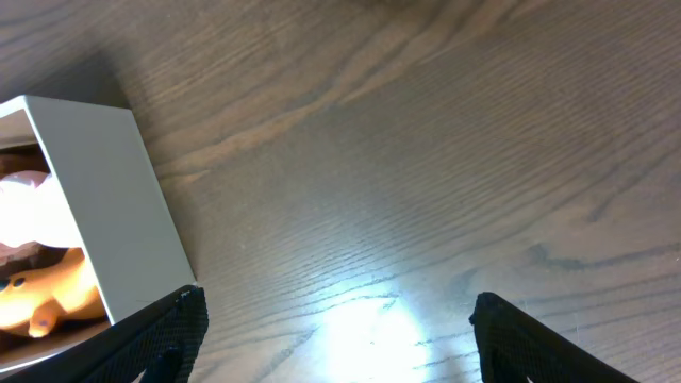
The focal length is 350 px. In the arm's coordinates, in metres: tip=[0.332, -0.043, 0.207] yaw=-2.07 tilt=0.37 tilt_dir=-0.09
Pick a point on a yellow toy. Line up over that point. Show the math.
Yellow toy: pixel (50, 294)
Spot straight below the gripper: (375, 207)
Gap right in the picture ~ -0.274 m
Gap up in the picture ~ -0.076 m
Picture right, in the arm's axes = (cos(yaw), sin(yaw)) = (cos(-2.07), sin(-2.07)) = (-0.479, -0.878)
Picture up, in the arm's axes = (-sin(yaw), cos(yaw)) = (0.878, -0.479)
Move = gap right * picture right + gap up * picture up = -0.274 * (-0.479, -0.878) + (-0.076) * (0.878, -0.479) = (0.065, 0.277) m
New position = tip + move = (0.332, -0.043) + (0.065, 0.277) = (0.397, 0.234) m
Distance to move = sqrt(0.065**2 + 0.277**2) = 0.285 m
Already lined up (within 0.02 m)? 0.285 >= 0.02, so no
